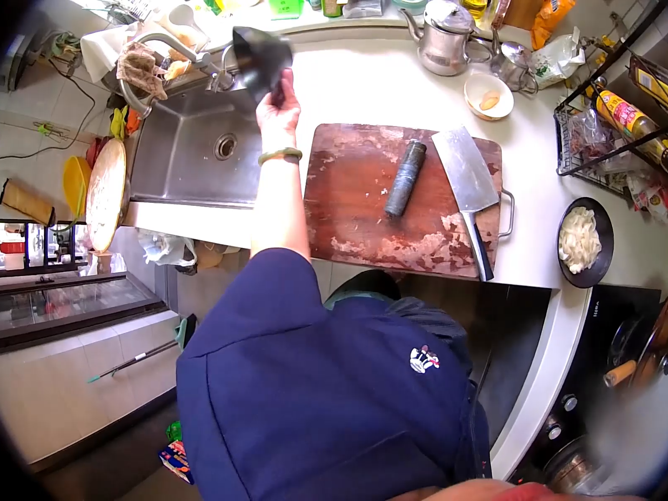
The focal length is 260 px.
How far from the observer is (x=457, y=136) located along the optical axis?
0.430m

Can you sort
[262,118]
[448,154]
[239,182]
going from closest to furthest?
[262,118] < [448,154] < [239,182]

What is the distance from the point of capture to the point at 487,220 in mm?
426

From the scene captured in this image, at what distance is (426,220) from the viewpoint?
459 millimetres

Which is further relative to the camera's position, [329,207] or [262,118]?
[329,207]

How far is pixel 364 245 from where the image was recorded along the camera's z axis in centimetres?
49.1

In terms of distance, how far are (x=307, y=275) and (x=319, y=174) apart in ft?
0.873

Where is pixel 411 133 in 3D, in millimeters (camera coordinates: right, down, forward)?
(151, -231, 456)

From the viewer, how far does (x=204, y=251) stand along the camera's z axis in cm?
125.4

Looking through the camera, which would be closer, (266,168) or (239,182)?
(266,168)

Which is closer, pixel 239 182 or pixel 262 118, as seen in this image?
pixel 262 118

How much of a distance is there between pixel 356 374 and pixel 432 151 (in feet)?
1.400

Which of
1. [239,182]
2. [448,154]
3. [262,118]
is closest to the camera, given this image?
[262,118]

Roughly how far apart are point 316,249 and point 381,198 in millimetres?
161

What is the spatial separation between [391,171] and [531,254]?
35.6 centimetres

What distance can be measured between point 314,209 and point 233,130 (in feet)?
2.046

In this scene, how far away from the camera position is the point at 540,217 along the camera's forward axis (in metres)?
0.423

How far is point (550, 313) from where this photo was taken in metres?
0.450

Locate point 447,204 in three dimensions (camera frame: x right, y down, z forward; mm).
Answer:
(214, -85, 446)

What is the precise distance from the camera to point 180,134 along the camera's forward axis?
36.54 inches

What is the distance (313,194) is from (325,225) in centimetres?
6.8

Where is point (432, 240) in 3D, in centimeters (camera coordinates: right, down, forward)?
(18.4, -1.8, 45.7)

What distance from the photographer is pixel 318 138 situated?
505mm
